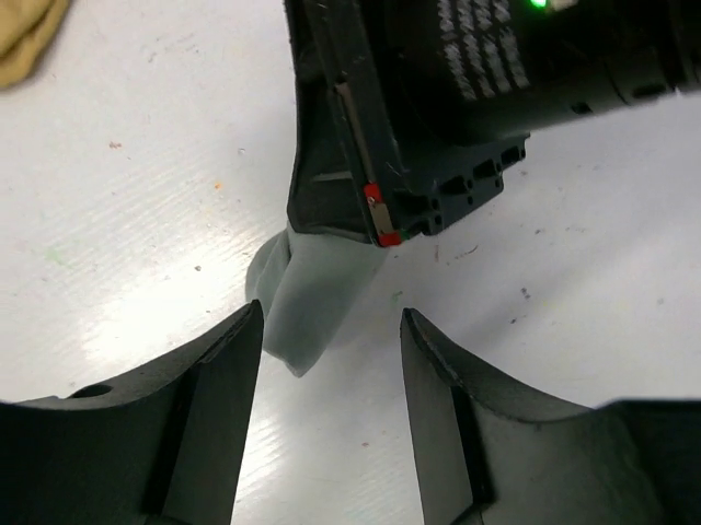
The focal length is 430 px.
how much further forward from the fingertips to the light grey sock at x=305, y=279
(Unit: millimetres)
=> Roughly 34 mm.
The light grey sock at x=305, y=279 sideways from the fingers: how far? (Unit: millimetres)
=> 14 mm to the left to line up with the light grey sock at x=305, y=279.
